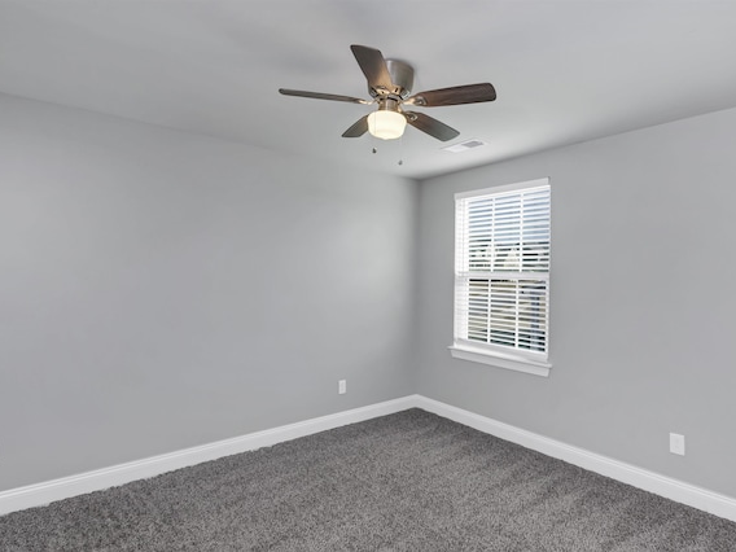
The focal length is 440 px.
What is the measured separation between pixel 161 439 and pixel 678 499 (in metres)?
3.44

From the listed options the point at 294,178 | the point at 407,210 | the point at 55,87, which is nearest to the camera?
the point at 55,87

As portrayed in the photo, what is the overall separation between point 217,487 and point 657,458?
2.90m

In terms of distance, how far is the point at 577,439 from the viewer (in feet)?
10.8

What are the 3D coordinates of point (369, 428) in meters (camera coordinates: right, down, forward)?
(0.02, 1.38, 4.01)

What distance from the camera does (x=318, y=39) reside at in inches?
75.5

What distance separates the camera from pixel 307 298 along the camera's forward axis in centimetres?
389

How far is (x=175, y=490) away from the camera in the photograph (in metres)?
2.89

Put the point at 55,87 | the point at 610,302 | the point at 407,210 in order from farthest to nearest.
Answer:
1. the point at 407,210
2. the point at 610,302
3. the point at 55,87

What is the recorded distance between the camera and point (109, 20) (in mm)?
1817

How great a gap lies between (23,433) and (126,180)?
5.45 ft

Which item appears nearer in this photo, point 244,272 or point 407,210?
point 244,272

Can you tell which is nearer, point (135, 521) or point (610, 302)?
point (135, 521)

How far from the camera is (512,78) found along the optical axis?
2.25m

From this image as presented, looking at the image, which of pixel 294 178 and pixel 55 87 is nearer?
pixel 55 87

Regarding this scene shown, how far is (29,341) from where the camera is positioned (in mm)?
2690

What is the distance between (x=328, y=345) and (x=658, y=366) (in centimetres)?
255

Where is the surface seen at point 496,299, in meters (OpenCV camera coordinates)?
(1.16, 0.22, 3.95)

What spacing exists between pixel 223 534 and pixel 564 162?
338cm

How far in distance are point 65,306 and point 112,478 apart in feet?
3.83

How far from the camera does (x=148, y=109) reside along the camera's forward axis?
9.24 feet

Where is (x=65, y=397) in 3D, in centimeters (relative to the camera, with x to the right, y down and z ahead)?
(-189, 76, 280)

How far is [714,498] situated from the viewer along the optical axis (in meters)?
2.59
